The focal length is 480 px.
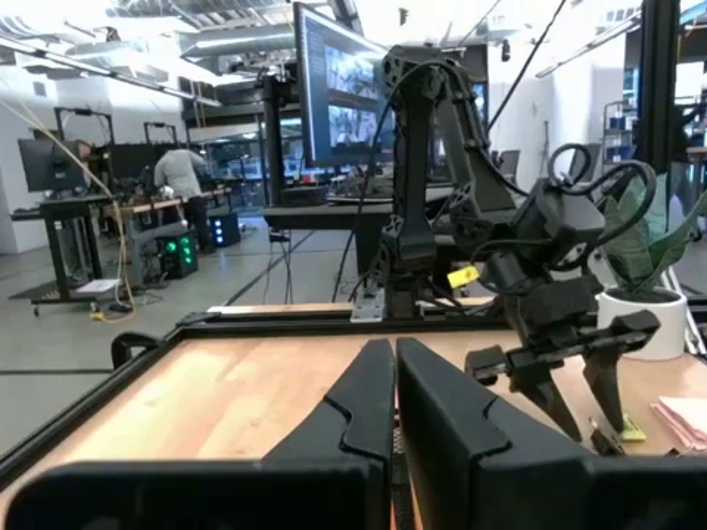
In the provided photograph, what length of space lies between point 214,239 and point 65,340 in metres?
2.19

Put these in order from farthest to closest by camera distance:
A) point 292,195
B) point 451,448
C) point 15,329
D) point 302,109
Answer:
point 15,329 > point 292,195 > point 302,109 > point 451,448

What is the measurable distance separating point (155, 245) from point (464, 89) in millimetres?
4451

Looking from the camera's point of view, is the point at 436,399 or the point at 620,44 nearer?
the point at 436,399

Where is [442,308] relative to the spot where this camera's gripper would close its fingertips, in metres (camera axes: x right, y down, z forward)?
(0.137, 0.051, 0.673)

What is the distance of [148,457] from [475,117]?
20.56 inches

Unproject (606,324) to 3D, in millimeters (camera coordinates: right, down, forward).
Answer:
(330, 78, 627)

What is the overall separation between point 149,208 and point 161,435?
4.36 m

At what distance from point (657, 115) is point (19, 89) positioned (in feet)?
20.71

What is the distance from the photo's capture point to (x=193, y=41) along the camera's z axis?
16.700 ft

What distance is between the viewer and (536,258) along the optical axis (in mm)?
483

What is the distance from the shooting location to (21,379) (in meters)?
2.65

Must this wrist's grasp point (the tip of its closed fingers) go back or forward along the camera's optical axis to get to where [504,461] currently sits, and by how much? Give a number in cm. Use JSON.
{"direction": "back", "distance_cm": 5.4}

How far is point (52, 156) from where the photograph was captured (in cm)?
369.8

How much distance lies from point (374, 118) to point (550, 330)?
1.31m

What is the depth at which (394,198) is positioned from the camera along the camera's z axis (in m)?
0.72

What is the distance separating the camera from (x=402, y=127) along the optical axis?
66.5 centimetres

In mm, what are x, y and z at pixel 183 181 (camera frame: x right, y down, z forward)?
(-1706, -833, 4749)

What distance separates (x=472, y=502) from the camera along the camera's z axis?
6.1 centimetres

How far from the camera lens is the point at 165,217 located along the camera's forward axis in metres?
4.85

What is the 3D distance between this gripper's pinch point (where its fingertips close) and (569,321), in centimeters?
39.5

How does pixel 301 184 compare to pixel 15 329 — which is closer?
pixel 301 184

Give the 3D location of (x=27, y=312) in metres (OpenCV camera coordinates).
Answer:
(-2.755, 0.404, 3.935)

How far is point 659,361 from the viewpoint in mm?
591

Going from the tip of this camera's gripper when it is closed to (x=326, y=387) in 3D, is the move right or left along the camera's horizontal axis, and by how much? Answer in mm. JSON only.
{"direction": "left", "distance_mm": 42}

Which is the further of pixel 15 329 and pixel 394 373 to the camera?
pixel 15 329

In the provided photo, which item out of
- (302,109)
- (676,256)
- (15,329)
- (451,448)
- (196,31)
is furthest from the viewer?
(196,31)
